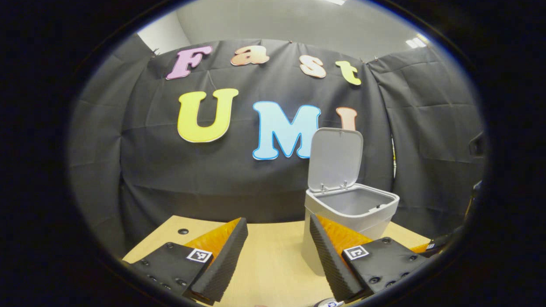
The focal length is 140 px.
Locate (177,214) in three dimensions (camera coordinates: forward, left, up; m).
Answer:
(0.579, 0.537, -0.384)

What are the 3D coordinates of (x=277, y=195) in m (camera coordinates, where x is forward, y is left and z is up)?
(0.658, -0.024, -0.233)

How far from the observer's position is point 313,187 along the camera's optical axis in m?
0.386

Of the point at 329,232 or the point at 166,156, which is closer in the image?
the point at 329,232

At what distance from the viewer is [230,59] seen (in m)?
0.630

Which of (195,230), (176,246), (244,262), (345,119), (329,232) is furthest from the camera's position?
(345,119)

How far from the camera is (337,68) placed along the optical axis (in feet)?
2.546

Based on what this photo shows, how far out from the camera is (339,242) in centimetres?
7.4

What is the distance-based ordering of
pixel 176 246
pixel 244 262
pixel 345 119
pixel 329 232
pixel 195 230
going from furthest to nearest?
pixel 345 119 > pixel 195 230 > pixel 244 262 > pixel 329 232 > pixel 176 246

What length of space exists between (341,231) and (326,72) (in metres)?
1.011

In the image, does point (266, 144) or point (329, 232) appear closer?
point (329, 232)

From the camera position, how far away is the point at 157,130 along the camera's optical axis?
1.825 ft

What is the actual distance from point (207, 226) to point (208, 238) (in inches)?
24.58

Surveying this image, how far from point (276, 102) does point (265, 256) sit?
0.774 m

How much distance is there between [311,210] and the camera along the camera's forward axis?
33.1 cm

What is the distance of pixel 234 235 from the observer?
0.096 meters

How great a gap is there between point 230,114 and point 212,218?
0.608 meters

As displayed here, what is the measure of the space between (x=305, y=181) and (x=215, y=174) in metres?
0.444

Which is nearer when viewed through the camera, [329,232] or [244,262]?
[329,232]

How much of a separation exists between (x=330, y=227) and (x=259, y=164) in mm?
556

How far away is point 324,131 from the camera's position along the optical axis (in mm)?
377

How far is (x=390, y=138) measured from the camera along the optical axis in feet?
2.598

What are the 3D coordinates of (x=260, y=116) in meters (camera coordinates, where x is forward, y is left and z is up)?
(0.634, 0.059, 0.195)
